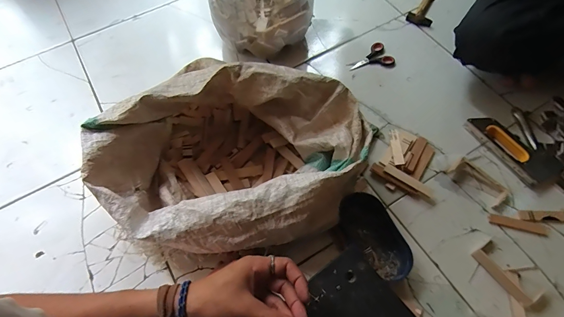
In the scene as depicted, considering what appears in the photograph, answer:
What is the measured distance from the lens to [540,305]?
20.33 inches

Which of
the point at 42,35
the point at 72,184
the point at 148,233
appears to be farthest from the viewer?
the point at 42,35

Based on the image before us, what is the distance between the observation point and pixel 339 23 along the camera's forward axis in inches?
33.94

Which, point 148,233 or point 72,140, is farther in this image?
point 72,140

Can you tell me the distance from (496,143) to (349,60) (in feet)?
1.201

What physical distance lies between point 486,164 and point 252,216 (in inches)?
19.43

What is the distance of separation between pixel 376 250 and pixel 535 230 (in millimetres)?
287

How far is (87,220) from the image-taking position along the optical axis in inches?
23.74

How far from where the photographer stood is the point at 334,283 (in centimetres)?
42.1

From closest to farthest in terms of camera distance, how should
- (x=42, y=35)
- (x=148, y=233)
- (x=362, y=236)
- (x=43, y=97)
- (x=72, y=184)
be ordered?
(x=148, y=233), (x=362, y=236), (x=72, y=184), (x=43, y=97), (x=42, y=35)

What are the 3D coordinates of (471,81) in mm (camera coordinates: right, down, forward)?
(443, -180, 741)

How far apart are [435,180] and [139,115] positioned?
1.840 ft

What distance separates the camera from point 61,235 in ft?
1.935

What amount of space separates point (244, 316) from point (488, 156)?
0.584 meters

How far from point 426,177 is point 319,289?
1.132ft

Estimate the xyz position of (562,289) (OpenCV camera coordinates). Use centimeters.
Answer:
(46.5, 21.6, 52.5)

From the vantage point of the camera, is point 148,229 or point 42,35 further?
point 42,35

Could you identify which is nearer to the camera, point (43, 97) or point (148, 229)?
point (148, 229)

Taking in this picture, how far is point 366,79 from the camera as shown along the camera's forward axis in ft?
2.475

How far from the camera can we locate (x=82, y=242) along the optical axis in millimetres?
584

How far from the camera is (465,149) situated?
658 millimetres

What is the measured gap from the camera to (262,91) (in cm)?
54.2

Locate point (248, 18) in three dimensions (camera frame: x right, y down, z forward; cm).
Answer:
(-7.6, -31.6, 71.7)
